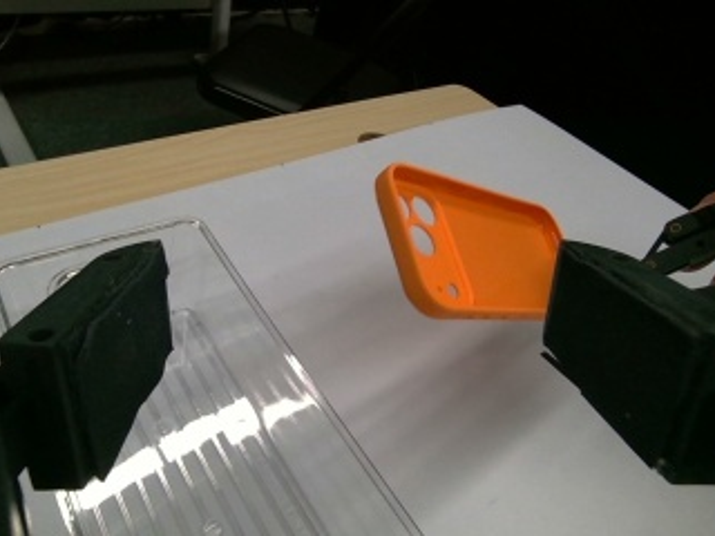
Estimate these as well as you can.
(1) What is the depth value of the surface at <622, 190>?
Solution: 22.3 in.
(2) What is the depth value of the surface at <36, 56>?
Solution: 61.8 in.
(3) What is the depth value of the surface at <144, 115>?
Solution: 59.5 in.
